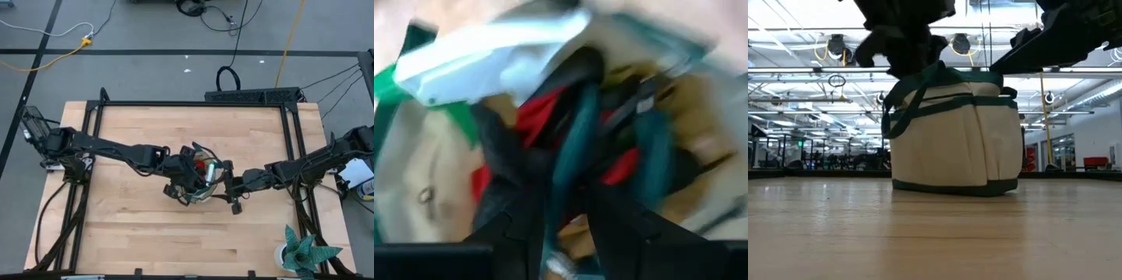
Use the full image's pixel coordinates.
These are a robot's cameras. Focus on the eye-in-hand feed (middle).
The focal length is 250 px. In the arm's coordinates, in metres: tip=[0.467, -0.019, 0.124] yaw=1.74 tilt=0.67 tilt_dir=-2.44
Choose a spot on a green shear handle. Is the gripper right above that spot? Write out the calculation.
Green shear handle: at (564, 195)
Going straight down, the gripper lands at: (562, 186)
Error right in the image ≈ 0.000 m
Error up in the image ≈ -0.004 m
Image right, in the arm's axes = (cos(yaw), sin(yaw)) = (cos(1.74), sin(1.74)) = (-0.168, 0.986)
Image up, in the arm's axes = (-sin(yaw), cos(yaw)) = (-0.986, -0.168)
Move = error right * image right + error up * image up = 0.000 * (-0.168, 0.986) + (-0.004) * (-0.986, -0.168) = (0.004, 0.001) m
New position = tip + move = (0.467, -0.019) + (0.004, 0.001) = (0.471, -0.018) m
Length of the move = sqrt(0.004^2 + 0.001^2) = 0.004 m
Lined up (within 0.02 m)? 0.004 < 0.02, so yes
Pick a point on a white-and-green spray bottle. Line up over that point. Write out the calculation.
White-and-green spray bottle: at (491, 57)
Going straight down, the gripper lands at: (562, 186)
Error right in the image ≈ -0.021 m
Error up in the image ≈ 0.052 m
Image right, in the arm's axes = (cos(yaw), sin(yaw)) = (cos(1.74), sin(1.74)) = (-0.168, 0.986)
Image up, in the arm's axes = (-sin(yaw), cos(yaw)) = (-0.986, -0.168)
Move = error right * image right + error up * image up = -0.021 * (-0.168, 0.986) + 0.052 * (-0.986, -0.168) = (-0.048, -0.029) m
New position = tip + move = (0.467, -0.019) + (-0.048, -0.029) = (0.419, -0.048) m
Length of the move = sqrt((-0.048)^2 + (-0.029)^2) = 0.056 m
Lined up already (within 0.02 m)? 0.056 >= 0.02, so no
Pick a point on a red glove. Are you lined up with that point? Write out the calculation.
Red glove: at (535, 112)
Going straight down, the gripper lands at: (562, 186)
Error right in the image ≈ -0.012 m
Error up in the image ≈ 0.036 m
Image right, in the arm's axes = (cos(yaw), sin(yaw)) = (cos(1.74), sin(1.74)) = (-0.168, 0.986)
Image up, in the arm's axes = (-sin(yaw), cos(yaw)) = (-0.986, -0.168)
Move = error right * image right + error up * image up = -0.012 * (-0.168, 0.986) + 0.036 * (-0.986, -0.168) = (-0.033, -0.018) m
New position = tip + move = (0.467, -0.019) + (-0.033, -0.018) = (0.434, -0.037) m
Length of the move = sqrt((-0.033)^2 + (-0.018)^2) = 0.038 m
Lined up (within 0.02 m)? 0.038 >= 0.02, so no
